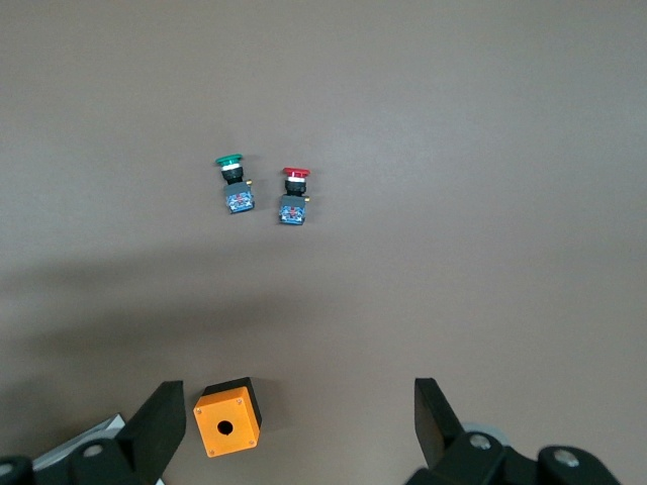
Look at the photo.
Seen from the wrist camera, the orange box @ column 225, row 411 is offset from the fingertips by 0.126 meters to the left.
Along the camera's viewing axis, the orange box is 0.545 meters out.
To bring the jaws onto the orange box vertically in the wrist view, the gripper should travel 0.218 meters down.
